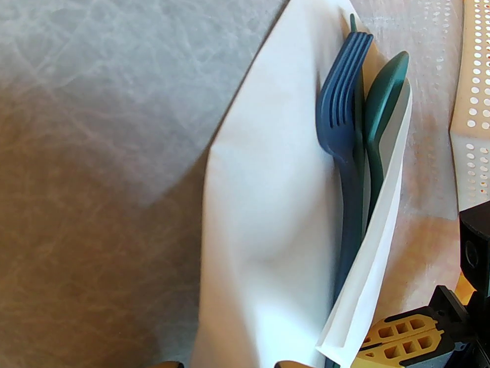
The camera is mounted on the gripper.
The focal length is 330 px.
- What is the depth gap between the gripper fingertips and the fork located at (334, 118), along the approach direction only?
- Roughly 5.2cm ahead of the tips.
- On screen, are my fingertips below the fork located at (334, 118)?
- Yes.
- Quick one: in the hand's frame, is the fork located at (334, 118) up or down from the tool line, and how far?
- You'd move 5.9cm up.
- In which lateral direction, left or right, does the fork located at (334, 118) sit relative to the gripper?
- Right, judging by the image.
